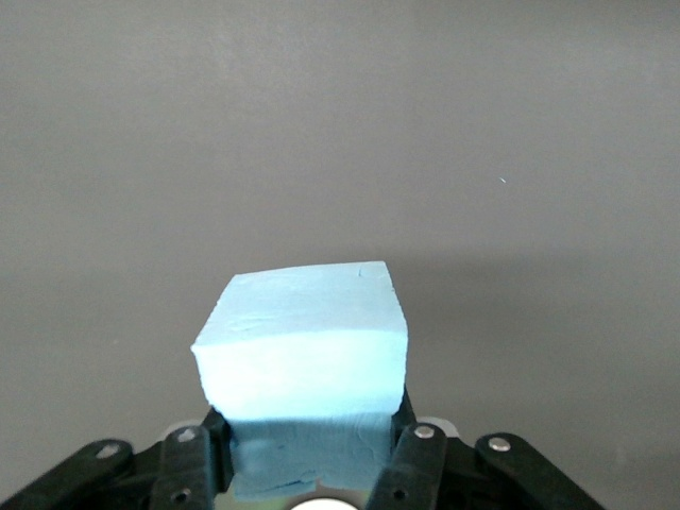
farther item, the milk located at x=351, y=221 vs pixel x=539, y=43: No milk visible
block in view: Yes
